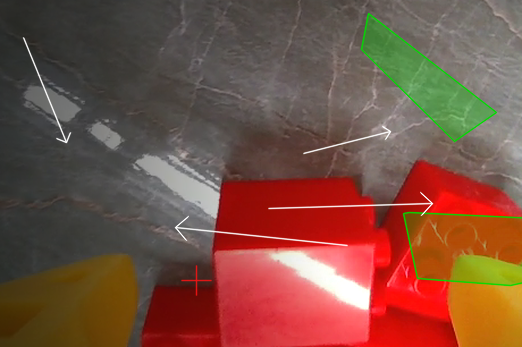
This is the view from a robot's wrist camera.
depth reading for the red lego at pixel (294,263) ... 0.104 meters
